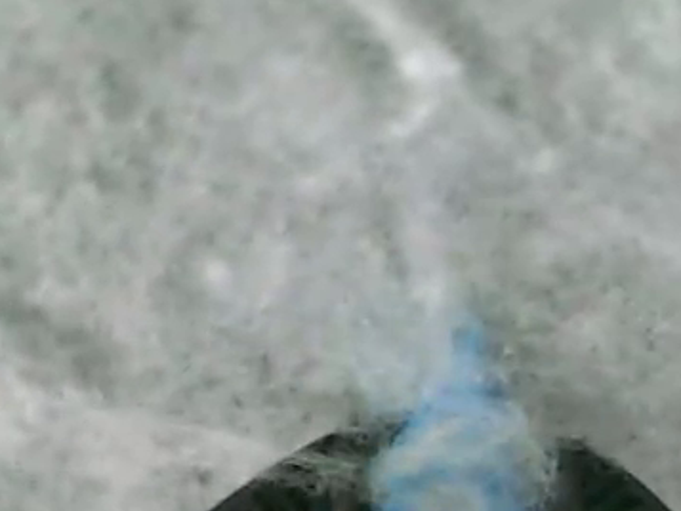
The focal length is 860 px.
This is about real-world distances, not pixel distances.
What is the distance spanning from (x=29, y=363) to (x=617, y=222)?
7.8cm

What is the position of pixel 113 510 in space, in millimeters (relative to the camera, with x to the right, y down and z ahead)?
(-32, 37, 125)

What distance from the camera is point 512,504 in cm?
11.1

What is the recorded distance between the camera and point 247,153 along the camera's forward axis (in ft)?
0.339

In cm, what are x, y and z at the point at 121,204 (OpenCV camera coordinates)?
(-2.6, -0.6, 10.8)

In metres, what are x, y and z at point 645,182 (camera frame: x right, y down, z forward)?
(0.036, -0.009, 0.098)

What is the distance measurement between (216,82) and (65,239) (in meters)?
0.028

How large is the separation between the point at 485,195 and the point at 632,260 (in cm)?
2.0

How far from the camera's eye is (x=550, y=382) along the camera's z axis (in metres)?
0.109

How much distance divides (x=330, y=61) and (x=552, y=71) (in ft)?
0.080

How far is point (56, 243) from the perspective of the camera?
4.37 inches

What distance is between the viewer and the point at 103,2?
0.099 meters

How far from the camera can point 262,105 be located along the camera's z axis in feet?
0.331

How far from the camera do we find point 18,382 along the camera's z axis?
119mm

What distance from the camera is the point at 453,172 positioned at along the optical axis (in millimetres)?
101

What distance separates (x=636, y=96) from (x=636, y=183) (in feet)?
0.033

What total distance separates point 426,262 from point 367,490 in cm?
3.2

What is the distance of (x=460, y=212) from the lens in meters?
0.102
